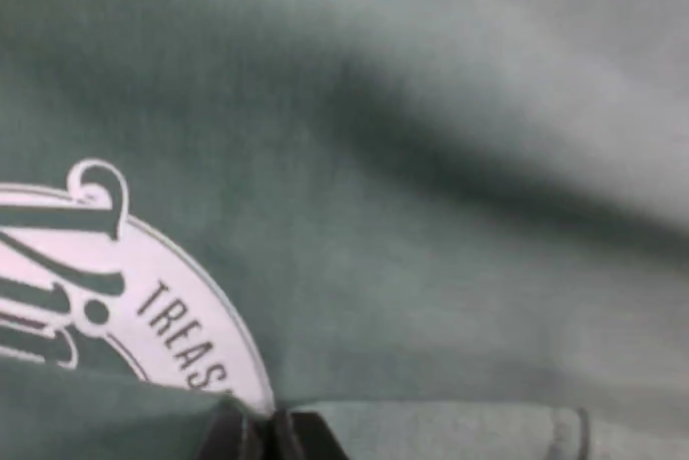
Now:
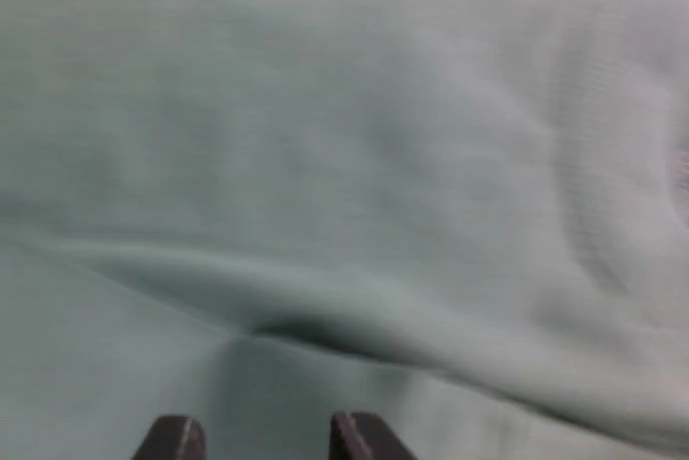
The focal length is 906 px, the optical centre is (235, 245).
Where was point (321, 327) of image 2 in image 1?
[375, 87]
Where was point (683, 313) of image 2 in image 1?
out of view
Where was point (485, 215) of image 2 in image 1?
out of view
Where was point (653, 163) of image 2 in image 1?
out of view
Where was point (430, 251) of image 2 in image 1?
out of view
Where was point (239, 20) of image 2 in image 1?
out of view
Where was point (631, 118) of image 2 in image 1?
out of view
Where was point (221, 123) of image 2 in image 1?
out of view
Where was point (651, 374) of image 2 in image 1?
out of view
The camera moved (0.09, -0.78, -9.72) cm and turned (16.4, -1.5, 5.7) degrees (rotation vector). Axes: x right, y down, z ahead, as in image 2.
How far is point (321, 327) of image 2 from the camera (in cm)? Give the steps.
Match in image 1: (375, 87)
Lens distortion: small
Corrected for the turn = (375, 87) rotated by (-16.4, 1.5, -5.7) degrees = (394, 334)
Shift in x = 394 - 321 = 73 px
Pixels from centre = 394 - 235 = 159 px
Depth = (focal length · move right - pixels from centre · move ahead) / shift = (906 · 0.09 - 159 · (-9.72)) / 73 = (81.54 - (-1545.48)) / 73 = 1627.02 / 73 = 22.3 cm
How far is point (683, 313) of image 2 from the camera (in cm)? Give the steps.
Match in image 1: out of view, so can't triangulate
Depth ≈ 22.4 cm
